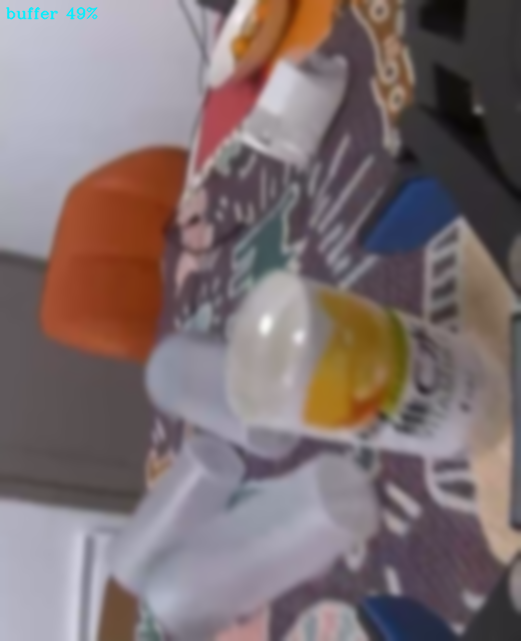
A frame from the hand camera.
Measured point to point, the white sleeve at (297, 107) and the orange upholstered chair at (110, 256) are 690 mm apart.
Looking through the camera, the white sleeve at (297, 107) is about 447 mm away.
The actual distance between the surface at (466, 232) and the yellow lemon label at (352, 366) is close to 153 mm.
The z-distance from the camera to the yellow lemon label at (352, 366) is 196 mm.
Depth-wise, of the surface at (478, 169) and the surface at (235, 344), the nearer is the surface at (478, 169).
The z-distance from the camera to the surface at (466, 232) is 302 mm.
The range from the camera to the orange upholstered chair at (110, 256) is 1056 mm.
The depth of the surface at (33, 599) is 1506 mm.
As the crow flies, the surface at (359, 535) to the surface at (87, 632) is 1653 mm.
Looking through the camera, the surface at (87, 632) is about 1532 mm away.
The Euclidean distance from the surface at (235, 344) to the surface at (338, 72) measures 335 mm.
